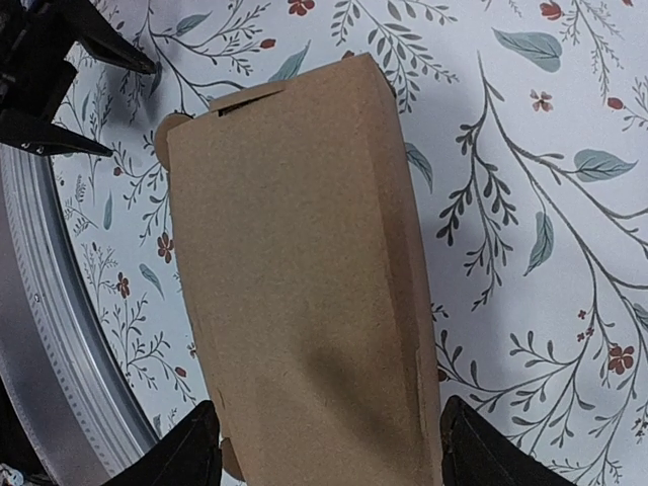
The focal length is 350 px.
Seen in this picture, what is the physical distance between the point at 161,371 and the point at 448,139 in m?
0.240

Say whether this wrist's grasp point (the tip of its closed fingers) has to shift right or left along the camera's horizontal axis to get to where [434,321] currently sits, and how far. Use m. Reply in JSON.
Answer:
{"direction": "right", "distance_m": 0.048}

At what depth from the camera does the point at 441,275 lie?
0.146 meters

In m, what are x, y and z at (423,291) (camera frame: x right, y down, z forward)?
(0.037, 0.019, 0.126)

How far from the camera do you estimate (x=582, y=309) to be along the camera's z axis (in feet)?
0.402

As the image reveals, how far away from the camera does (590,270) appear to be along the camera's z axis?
120 mm

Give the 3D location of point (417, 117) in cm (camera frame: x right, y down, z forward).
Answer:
(4.1, -5.5, 14.4)

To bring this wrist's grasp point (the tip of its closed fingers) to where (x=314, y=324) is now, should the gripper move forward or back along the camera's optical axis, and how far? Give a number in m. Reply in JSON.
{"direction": "forward", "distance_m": 0.020}

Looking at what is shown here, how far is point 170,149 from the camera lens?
133 millimetres

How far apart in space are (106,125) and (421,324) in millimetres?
266

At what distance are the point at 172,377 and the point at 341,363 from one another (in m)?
0.170

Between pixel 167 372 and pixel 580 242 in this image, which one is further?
pixel 167 372

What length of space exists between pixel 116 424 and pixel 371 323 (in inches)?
12.45

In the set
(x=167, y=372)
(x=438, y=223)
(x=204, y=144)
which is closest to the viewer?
(x=204, y=144)

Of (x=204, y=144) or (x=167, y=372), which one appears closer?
(x=204, y=144)

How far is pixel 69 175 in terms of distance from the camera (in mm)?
256

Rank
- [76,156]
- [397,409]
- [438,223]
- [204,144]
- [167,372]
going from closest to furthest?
[397,409] → [204,144] → [438,223] → [167,372] → [76,156]

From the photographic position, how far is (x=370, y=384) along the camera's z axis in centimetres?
10.7

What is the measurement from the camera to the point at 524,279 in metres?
0.132

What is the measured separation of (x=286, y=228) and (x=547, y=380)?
0.137m

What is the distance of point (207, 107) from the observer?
0.187 meters

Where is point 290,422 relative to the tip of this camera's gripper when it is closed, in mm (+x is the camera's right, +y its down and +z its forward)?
(-15, 18, 28)

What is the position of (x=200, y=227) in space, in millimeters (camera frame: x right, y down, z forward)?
(-49, -5, 129)

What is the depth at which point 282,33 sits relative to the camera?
0.540ft

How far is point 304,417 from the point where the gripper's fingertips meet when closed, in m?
0.030

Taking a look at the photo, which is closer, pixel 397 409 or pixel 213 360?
pixel 397 409

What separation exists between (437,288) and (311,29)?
0.473 feet
